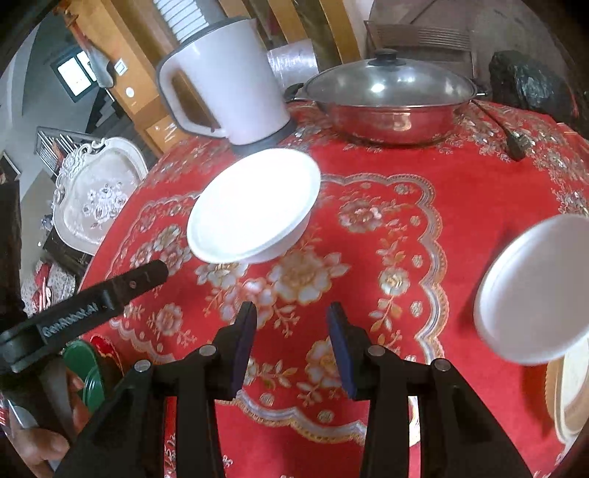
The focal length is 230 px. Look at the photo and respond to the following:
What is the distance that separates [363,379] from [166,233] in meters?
0.368

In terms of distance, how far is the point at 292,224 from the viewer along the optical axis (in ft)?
0.593

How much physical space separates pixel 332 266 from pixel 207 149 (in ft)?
1.435

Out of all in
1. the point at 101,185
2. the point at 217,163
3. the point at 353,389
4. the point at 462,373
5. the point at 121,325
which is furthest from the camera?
the point at 101,185

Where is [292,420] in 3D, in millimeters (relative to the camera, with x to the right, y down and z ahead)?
(0, 136, 144)

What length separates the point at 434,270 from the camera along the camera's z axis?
0.169 m

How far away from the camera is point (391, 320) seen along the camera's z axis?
0.163 metres

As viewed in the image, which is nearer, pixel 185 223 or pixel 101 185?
pixel 185 223

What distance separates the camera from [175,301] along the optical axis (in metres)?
0.252

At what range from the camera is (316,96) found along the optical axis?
28.1cm

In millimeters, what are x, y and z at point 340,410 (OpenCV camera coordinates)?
(37, 122, 137)

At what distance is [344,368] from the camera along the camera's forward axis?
79 millimetres

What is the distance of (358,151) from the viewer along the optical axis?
0.286 metres

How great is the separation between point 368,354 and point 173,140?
1.304m

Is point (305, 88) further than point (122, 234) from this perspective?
No

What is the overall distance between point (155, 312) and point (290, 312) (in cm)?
19.1

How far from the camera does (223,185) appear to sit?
0.861 ft
